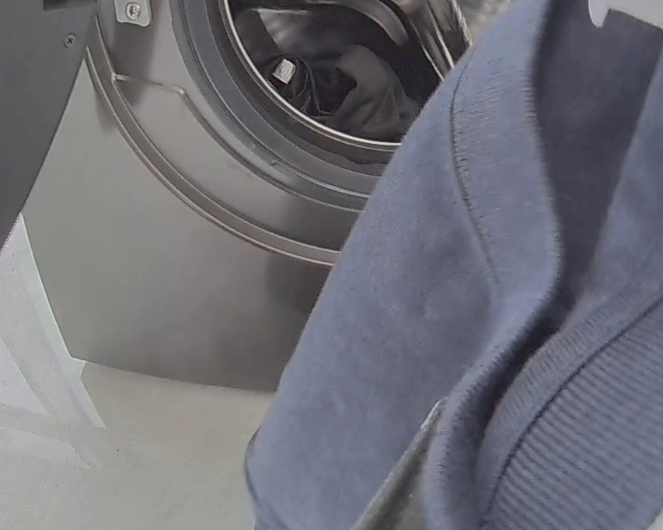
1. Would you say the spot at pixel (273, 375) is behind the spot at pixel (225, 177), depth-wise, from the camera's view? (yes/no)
Yes.
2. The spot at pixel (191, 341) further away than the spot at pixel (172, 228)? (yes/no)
Yes.
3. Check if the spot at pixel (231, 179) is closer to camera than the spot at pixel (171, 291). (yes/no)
Yes.
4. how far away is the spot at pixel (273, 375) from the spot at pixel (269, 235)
20.0 cm.
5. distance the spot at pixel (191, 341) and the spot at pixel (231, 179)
19.9 cm.
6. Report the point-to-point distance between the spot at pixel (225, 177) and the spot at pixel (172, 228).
6.5 cm.
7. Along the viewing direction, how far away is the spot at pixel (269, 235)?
34.4 cm.
